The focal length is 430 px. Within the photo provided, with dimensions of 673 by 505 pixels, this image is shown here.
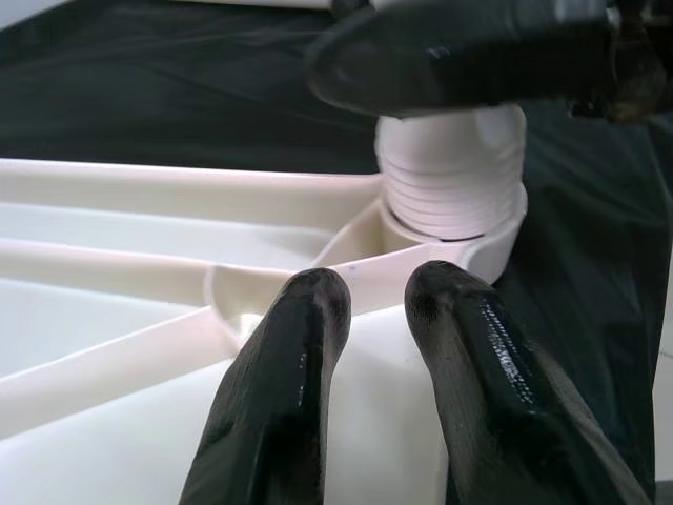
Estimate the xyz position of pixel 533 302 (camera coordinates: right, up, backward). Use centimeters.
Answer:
(8.4, -2.2, -18.4)

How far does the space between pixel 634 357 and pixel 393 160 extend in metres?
0.126

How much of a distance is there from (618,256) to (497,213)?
0.288 feet

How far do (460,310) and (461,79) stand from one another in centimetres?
5.0

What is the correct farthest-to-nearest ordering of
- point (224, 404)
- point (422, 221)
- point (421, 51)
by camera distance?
point (422, 221)
point (421, 51)
point (224, 404)

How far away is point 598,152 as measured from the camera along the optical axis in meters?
0.233

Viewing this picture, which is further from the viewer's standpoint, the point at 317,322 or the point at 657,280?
the point at 657,280

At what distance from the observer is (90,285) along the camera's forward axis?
19.4 centimetres

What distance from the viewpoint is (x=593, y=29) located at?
84 millimetres

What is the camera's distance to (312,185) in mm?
193

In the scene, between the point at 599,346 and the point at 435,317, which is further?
the point at 599,346

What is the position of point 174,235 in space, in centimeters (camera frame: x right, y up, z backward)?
(-8.2, 0.8, -21.0)

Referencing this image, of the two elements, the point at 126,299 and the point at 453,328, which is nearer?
the point at 453,328

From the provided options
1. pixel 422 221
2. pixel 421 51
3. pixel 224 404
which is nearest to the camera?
pixel 224 404

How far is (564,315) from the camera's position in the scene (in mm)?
180

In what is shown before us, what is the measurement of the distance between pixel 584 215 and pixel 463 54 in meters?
0.156

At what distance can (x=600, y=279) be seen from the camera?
0.187 metres

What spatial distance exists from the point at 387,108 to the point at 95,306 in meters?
0.157

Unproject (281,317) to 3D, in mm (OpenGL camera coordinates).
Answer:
(-10, -11, -73)

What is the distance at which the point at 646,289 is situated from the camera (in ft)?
0.598

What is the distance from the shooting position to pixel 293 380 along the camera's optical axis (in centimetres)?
6.1

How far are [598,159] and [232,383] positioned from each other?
0.239 m

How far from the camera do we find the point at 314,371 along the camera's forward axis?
0.208 feet
